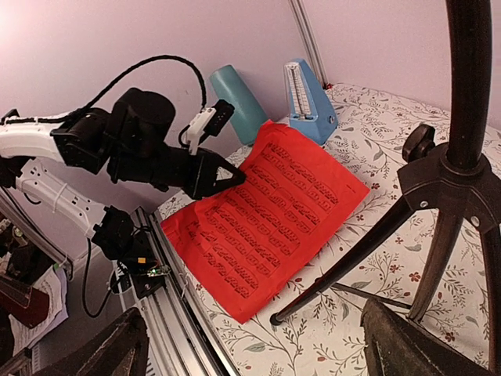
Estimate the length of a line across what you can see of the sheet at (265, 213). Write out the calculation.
Real size ≈ 29.4 cm
Opposite edges: (198, 279), (327, 153)
Size in the image = √((327 − 198)² + (279 − 153)²) = 180 px
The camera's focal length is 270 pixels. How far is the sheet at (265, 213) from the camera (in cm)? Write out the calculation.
Depth = focal length × real size / size in the image = 270 × 29.4 / 180 = 44.1 cm
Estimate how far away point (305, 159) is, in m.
0.432
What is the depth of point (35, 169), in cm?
39.1
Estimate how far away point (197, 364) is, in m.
0.345
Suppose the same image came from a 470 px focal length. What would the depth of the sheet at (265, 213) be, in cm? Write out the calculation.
Depth = focal length × real size / size in the image = 470 × 29.4 / 180 = 76.8 cm
